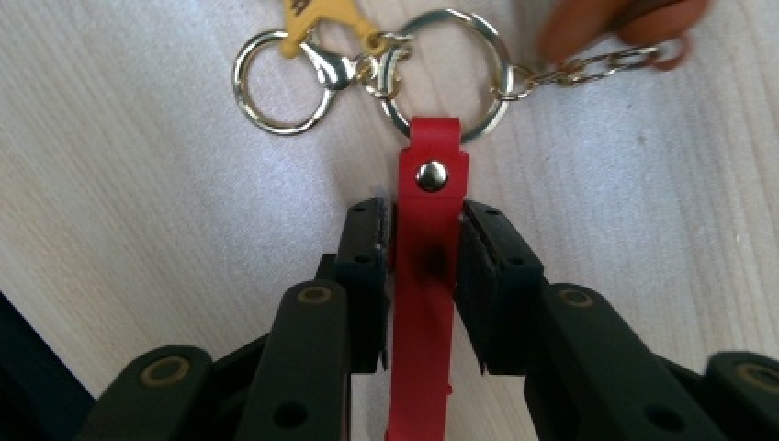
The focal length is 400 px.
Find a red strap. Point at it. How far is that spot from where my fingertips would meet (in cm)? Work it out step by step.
Where the fingertips would meet: pixel (420, 243), depth ~ 11.2 cm
Red strap: pixel (429, 210), depth ~ 8.7 cm
Ahead = object depth - fingertip depth = 8.7 - 11.2 = -2.5 cm
Right of the fingertips ~ 0.0 cm
Down from the fingertips ~ -0.9 cm
Distance = sqrt(ahead**2 + right**2 + down**2) = sqrt((-2.5)**2 + 0.0**2 + (-0.9)**2) = 2.7 cm
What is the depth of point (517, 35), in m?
0.092
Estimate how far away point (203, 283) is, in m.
0.116
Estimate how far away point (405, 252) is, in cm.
9.0
